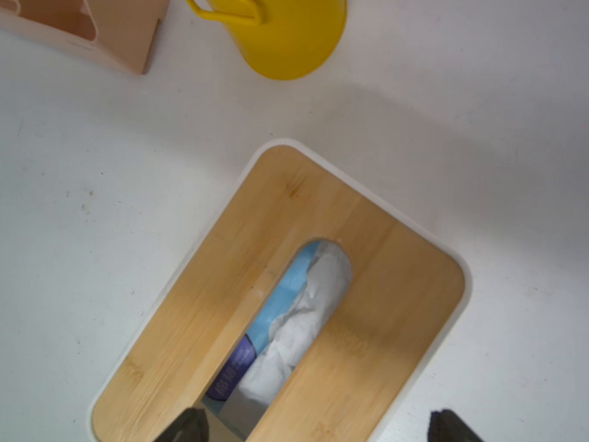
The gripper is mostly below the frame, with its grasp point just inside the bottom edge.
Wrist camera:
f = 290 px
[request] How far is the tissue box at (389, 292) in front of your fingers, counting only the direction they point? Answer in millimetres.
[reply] 51 millimetres
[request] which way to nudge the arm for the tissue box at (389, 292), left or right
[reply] right
